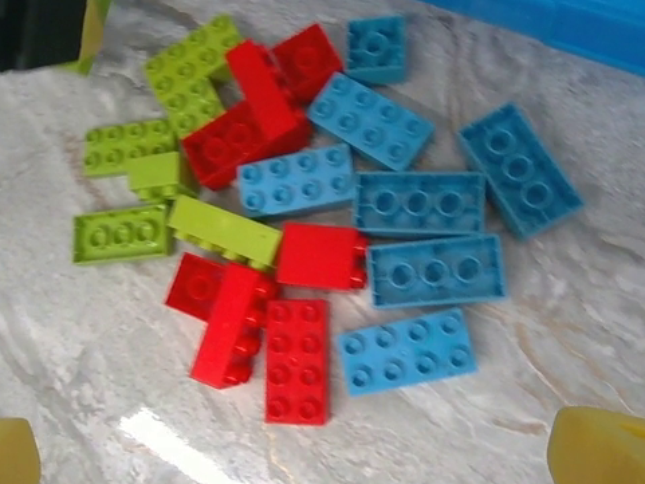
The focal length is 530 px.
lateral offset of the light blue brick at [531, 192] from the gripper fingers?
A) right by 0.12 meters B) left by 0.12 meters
A)
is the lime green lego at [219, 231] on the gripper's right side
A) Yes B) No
B)
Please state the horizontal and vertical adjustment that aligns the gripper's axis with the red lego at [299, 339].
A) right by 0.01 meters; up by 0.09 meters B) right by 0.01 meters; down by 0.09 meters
B)
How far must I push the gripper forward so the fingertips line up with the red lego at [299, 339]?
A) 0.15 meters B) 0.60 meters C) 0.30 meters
A)
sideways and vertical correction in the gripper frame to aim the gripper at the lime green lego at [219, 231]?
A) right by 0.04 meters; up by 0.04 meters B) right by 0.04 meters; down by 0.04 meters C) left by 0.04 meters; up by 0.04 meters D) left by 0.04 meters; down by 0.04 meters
D)
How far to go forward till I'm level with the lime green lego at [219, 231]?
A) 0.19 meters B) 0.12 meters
A)
